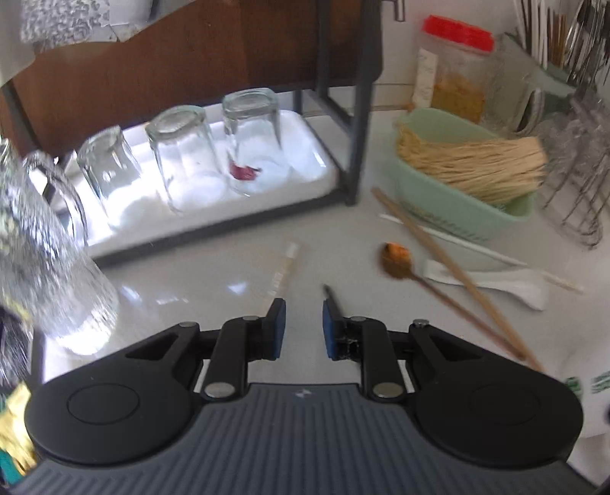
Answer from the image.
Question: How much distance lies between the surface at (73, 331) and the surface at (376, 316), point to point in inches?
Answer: 9.3 inches.

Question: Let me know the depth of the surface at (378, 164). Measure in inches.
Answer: 12.2 inches.

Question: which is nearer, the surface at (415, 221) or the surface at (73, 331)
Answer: The surface at (73, 331).

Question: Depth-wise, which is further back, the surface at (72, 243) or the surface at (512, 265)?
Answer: The surface at (512, 265).

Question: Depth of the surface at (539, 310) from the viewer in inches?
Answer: 7.7 inches.

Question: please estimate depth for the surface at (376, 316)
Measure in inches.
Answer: 8.0 inches.

